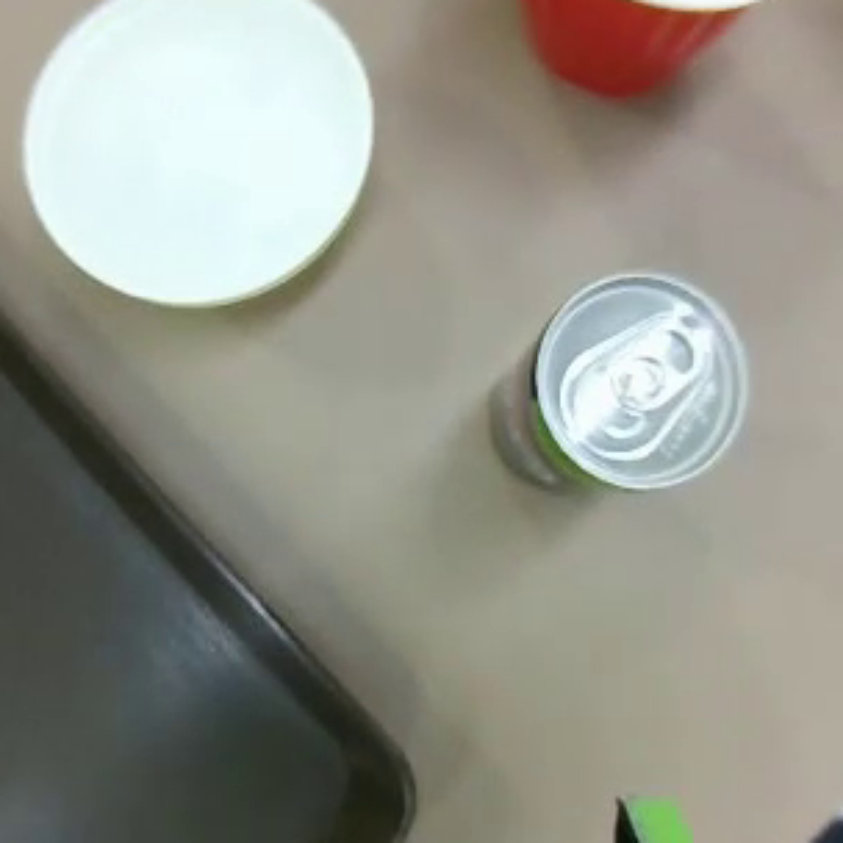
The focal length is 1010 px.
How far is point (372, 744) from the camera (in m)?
0.319
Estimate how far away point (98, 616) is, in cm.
34.9
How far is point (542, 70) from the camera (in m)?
0.341
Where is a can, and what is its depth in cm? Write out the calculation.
Pixel: (630, 395)
Endpoints: (619, 275), (619, 486)
Size in pixels = 486 - 275 = 211 px
Actual size ≈ 5.0 cm
Distance from the camera = focal length · actual size / size in pixels = 1010 · 5.0 / 211 = 23.9 cm
